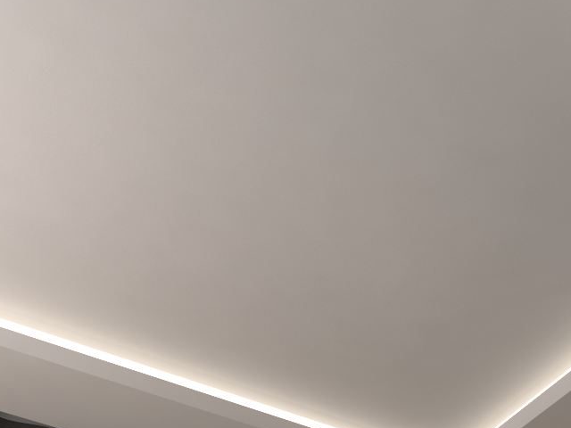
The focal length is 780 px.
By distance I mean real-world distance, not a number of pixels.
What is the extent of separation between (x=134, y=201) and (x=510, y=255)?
4.76 feet

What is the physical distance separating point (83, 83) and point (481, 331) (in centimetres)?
189

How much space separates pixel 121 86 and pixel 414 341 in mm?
1665

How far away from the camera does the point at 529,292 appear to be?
311 centimetres

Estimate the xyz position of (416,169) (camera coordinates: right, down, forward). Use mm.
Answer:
(459, -154, 2740)

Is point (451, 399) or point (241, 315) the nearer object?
point (241, 315)

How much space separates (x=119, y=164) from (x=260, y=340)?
43.0 inches

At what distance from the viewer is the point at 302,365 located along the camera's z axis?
11.8 ft

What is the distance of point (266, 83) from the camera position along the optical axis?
2565 mm

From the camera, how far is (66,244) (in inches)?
126

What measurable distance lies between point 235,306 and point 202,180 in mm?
709

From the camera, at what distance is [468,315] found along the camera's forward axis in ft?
10.7

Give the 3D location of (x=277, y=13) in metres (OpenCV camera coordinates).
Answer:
(-0.02, -0.60, 2.39)

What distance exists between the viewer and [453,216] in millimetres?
2872

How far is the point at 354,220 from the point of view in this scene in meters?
2.94

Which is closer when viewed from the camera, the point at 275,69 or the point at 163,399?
the point at 275,69

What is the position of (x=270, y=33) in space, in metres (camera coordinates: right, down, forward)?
(-0.04, -0.55, 2.44)

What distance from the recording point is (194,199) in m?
2.96

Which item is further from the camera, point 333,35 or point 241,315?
point 241,315

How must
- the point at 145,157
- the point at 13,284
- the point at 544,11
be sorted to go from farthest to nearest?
1. the point at 13,284
2. the point at 145,157
3. the point at 544,11

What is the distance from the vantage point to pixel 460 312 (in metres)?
3.24

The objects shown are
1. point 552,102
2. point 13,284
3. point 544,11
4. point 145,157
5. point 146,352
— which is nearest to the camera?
point 544,11

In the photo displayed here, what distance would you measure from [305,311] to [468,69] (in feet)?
4.39
